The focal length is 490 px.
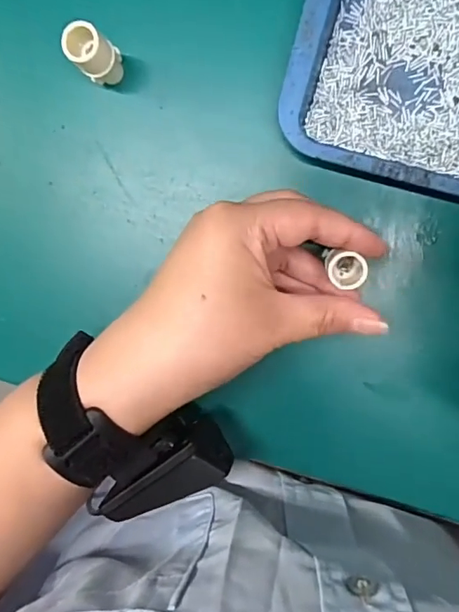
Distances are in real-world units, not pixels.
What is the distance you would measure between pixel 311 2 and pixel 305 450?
24.6 cm

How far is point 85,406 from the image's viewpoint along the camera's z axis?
0.208 meters

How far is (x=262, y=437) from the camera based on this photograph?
0.294 m

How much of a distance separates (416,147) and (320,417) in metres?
0.166

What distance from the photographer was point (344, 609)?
0.559ft

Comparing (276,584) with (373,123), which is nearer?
(276,584)

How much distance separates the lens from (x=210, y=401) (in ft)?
0.924

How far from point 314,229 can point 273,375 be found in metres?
0.107

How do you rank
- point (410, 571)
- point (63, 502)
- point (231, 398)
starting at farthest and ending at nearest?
point (231, 398)
point (63, 502)
point (410, 571)

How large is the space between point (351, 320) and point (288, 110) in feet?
0.362

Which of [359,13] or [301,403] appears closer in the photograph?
[359,13]

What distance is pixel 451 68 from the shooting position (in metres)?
0.251

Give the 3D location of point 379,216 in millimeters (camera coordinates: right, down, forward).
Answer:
(84, -50, 274)

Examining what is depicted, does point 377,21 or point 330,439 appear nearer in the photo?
point 377,21

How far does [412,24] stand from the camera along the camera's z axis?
250mm

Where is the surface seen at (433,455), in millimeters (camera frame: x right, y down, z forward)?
(127, 93, 302)

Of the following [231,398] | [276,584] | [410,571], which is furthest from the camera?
[231,398]

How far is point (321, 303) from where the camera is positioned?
0.737 feet

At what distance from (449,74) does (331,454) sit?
22.5cm

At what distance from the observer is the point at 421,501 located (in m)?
0.299

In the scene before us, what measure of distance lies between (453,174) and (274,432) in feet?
0.580

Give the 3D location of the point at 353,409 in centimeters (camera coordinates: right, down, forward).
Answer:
(7.8, 6.5, 30.6)

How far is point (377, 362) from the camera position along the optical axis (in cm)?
30.5
